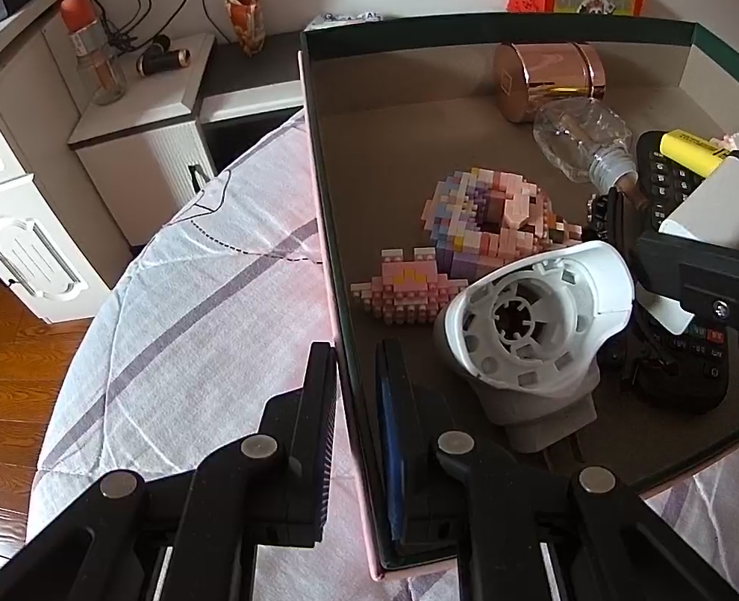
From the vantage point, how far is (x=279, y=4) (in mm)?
952

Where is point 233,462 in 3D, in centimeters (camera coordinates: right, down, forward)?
(-2.4, 2.9, 7.6)

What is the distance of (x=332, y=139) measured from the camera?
0.227 meters

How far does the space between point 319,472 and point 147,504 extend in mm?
32

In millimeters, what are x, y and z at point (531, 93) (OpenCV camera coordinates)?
(82, -101, 203)

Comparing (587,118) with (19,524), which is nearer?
(587,118)

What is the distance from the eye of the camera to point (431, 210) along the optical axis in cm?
17.3

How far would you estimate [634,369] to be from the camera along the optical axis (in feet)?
0.459

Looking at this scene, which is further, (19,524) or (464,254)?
(19,524)

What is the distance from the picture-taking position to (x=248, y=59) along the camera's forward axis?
92.2 cm

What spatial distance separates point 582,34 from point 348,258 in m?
0.198

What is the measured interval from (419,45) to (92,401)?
232mm

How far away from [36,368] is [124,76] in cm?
76.0

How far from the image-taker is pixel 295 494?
75 mm

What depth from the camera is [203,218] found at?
0.209 meters

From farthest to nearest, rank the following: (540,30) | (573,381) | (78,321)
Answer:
1. (78,321)
2. (540,30)
3. (573,381)

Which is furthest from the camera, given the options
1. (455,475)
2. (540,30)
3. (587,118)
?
(540,30)

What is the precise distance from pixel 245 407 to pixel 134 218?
99.7 centimetres

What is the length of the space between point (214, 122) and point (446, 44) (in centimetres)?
72.4

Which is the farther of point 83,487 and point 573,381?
point 83,487

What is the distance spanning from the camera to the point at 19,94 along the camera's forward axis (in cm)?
58.7

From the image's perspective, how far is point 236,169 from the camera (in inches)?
9.02

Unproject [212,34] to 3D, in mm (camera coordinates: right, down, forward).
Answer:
(-395, -657, 965)
